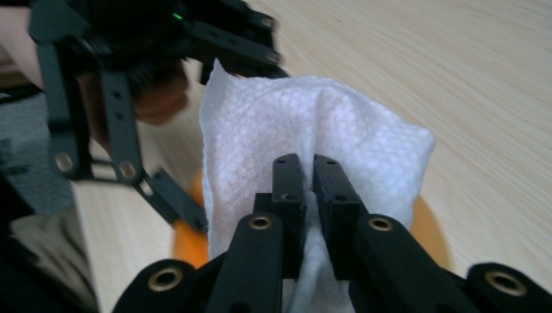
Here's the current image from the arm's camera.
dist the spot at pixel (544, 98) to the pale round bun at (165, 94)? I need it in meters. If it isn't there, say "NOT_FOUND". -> NOT_FOUND
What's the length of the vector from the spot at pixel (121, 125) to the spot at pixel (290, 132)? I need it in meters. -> 0.069
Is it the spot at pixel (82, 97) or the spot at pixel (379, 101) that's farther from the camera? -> spot at pixel (379, 101)
